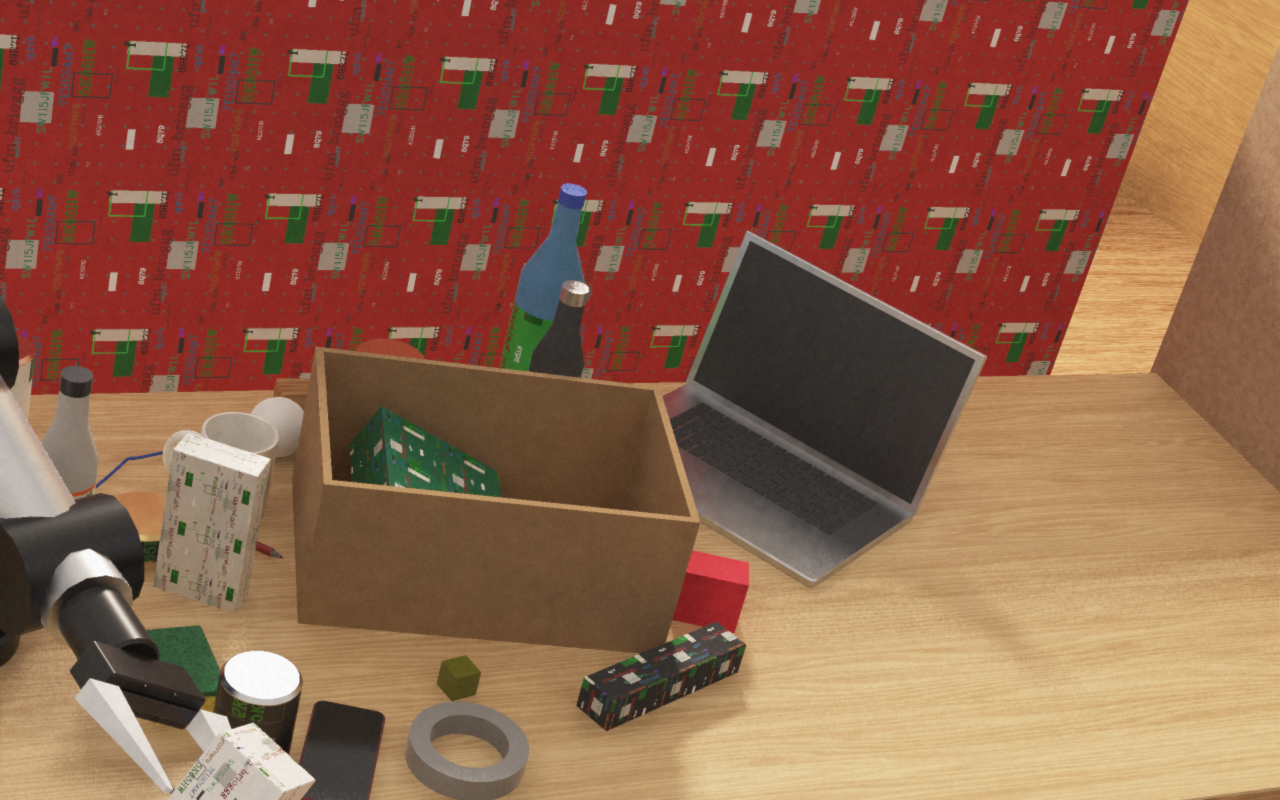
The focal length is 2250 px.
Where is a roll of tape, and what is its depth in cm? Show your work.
Pixel: (462, 776)
Endpoints: (408, 737), (525, 766)
Apparent size = √((525 − 408)² + (766 − 737)²) = 121 px
Physical size ≈ 11.2 cm
Depth = focal length × physical size / apparent size = 2250 × 11.2 / 121 = 208.3 cm
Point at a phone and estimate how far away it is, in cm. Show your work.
Pixel: (341, 751)
Endpoints: (303, 747), (376, 762)
Apparent size = √((376 − 303)² + (762 − 747)²) = 75 px
Physical size ≈ 6.9 cm
Depth = focal length × physical size / apparent size = 2250 × 6.9 / 75 = 207.0 cm
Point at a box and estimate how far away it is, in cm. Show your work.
Pixel: (660, 675)
Endpoints: (649, 650), (672, 701)
Apparent size = √((672 − 649)² + (701 − 650)²) = 56 px
Physical size ≈ 5.6 cm
Depth = focal length × physical size / apparent size = 2250 × 5.6 / 56 = 225.0 cm
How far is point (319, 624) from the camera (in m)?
2.260
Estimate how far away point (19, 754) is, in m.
2.005
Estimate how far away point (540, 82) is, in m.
2.802
